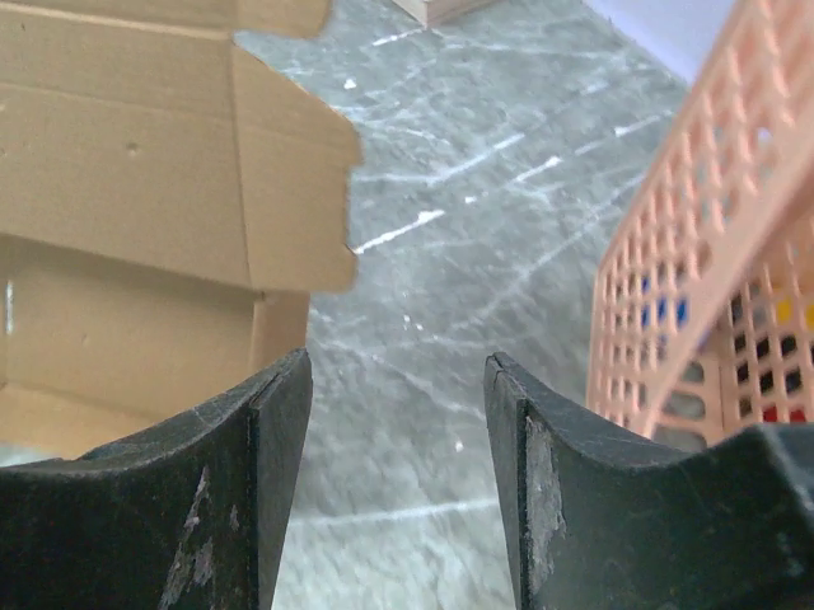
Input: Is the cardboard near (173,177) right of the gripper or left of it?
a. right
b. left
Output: b
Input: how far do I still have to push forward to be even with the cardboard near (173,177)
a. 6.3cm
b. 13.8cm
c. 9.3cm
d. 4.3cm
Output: a
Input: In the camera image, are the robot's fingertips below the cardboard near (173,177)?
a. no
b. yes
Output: b
